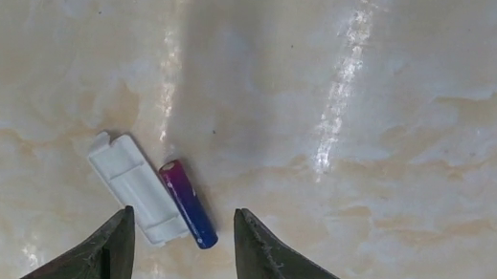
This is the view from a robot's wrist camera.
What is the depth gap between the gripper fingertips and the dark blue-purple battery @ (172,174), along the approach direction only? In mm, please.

The dark blue-purple battery: 31mm.

